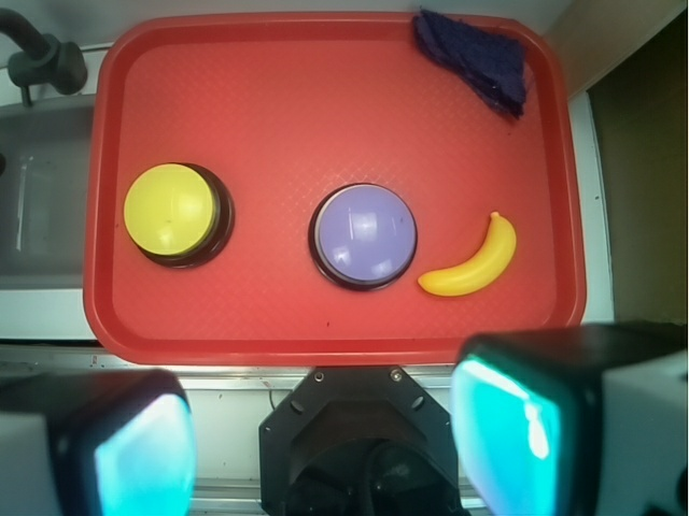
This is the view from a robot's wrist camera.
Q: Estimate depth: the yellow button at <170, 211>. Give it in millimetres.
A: 260mm.
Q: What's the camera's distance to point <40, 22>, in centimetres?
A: 29cm.
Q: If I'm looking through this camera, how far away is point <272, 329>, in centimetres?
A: 29cm.
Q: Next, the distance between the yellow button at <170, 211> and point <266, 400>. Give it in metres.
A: 0.17m.
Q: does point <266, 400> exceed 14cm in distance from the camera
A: Yep.
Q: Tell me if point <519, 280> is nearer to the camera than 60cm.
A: Yep.
